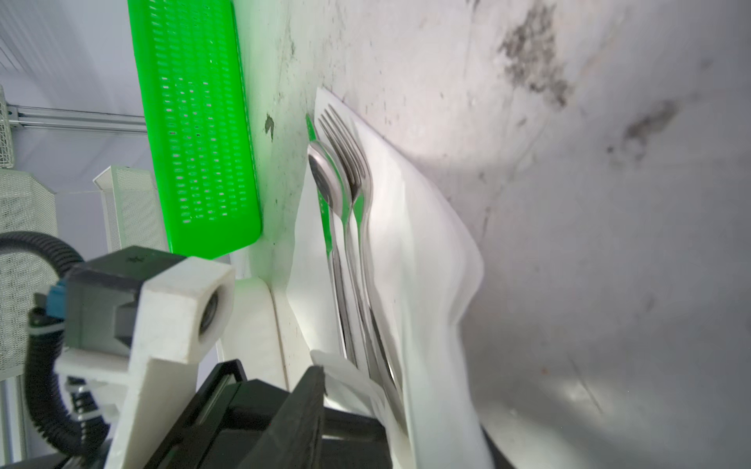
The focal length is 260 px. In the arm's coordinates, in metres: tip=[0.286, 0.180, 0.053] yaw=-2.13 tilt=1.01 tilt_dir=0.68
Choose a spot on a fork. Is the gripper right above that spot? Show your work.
Fork: pixel (345, 149)
Going straight down, the gripper lands at: (439, 341)
Error right in the image ~ -0.067 m
Error up in the image ~ 0.080 m
Image right, in the arm's axes = (cos(yaw), sin(yaw)) = (cos(-2.13), sin(-2.13)) = (-0.531, -0.848)
Image up, in the arm's axes = (-sin(yaw), cos(yaw)) = (0.848, -0.531)
Move = error right * image right + error up * image up = -0.067 * (-0.531, -0.848) + 0.080 * (0.848, -0.531) = (0.103, 0.014) m
Target = tip + move = (0.286, 0.180) + (0.103, 0.014) = (0.389, 0.194) m
Distance to move = sqrt(0.103**2 + 0.014**2) = 0.104 m
Lined up (within 0.02 m)? 0.104 >= 0.02, so no
